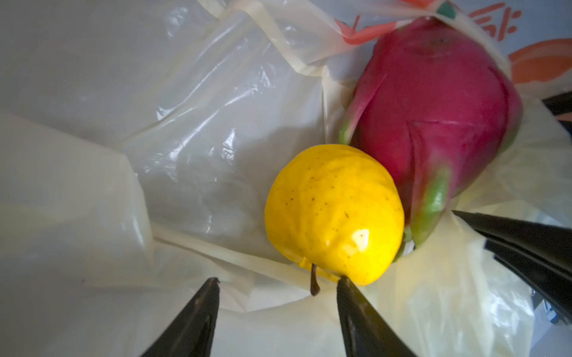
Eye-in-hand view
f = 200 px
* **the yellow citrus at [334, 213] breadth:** 7.1 cm
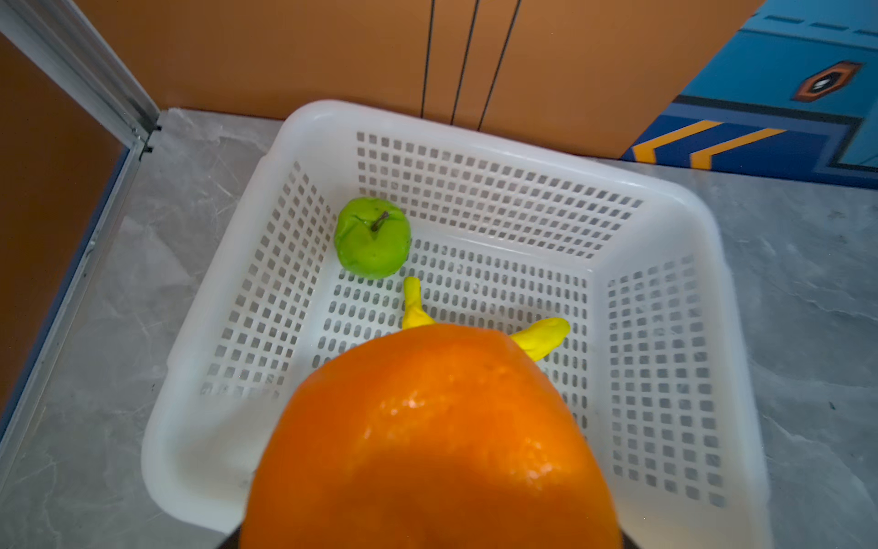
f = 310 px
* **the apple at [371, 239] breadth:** 6.3 cm
